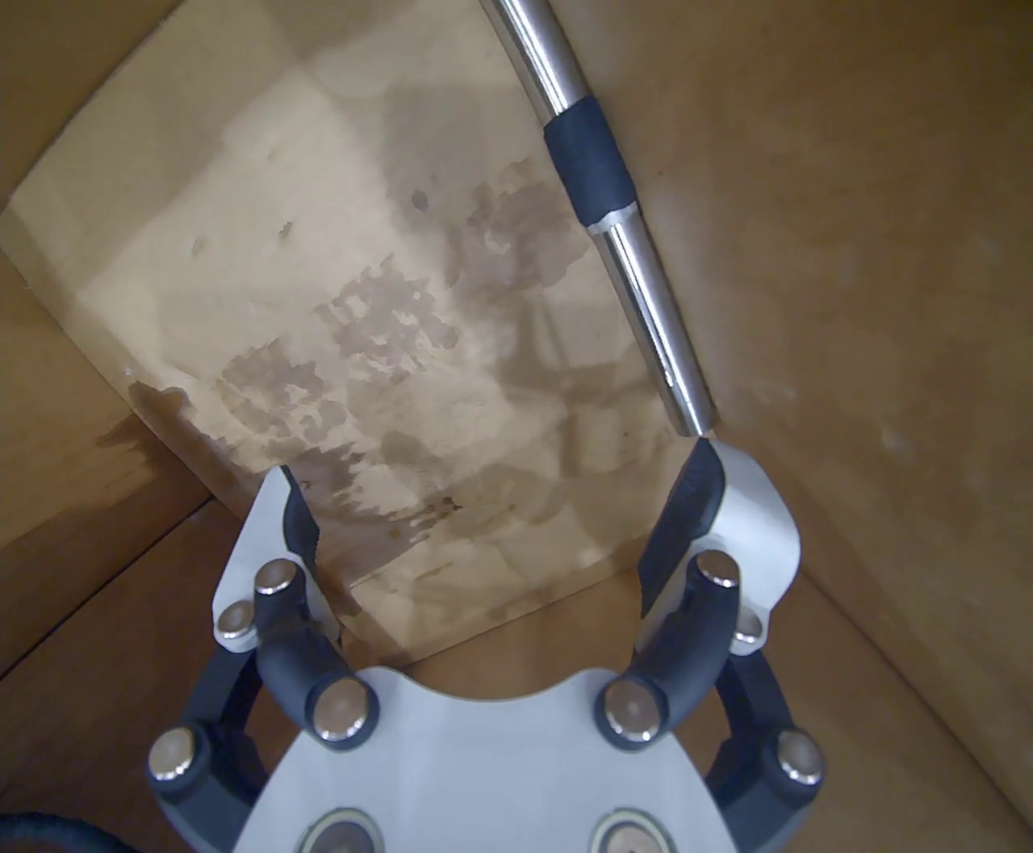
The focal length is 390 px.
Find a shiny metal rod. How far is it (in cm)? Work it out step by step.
Position in the image: (637, 283)
Opposite edges: (581, 223), (637, 198)
Size in the image = sqrt((637 - 581)**2 + (223 - 198)**2) = 61 px
Real size ~ 2.1 cm
Distance = focal length * real size / size in the image = 390 * 2.1 / 61 = 13.4 cm
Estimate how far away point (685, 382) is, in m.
0.158
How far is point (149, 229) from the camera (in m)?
0.138
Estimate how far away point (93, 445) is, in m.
0.149
